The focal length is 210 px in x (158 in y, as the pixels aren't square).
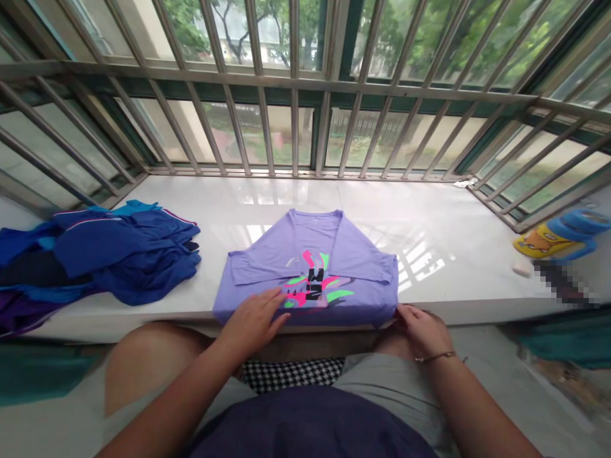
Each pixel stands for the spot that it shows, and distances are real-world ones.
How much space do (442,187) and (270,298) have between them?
3.061ft

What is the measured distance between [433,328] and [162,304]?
24.07 inches

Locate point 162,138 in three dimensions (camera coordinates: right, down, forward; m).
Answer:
(-1.423, -1.214, 2.159)

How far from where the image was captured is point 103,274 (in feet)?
1.597

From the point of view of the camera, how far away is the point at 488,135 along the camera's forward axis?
785mm

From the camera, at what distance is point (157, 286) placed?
52.2cm

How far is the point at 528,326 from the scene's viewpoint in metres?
0.875

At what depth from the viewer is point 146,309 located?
52.1 centimetres

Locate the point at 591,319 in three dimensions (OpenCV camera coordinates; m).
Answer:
(1.057, 0.442, 0.709)

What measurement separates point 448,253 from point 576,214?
667 mm

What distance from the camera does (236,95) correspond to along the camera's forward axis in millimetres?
710

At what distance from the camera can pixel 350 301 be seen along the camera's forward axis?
0.521 metres

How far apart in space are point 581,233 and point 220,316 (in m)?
0.968

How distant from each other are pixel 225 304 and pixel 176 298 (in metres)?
0.120

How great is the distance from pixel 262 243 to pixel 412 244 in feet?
3.914

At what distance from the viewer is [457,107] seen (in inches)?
25.55

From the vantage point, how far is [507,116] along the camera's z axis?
0.689 m

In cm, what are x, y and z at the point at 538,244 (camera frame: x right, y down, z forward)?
(71.8, 6.3, 58.8)
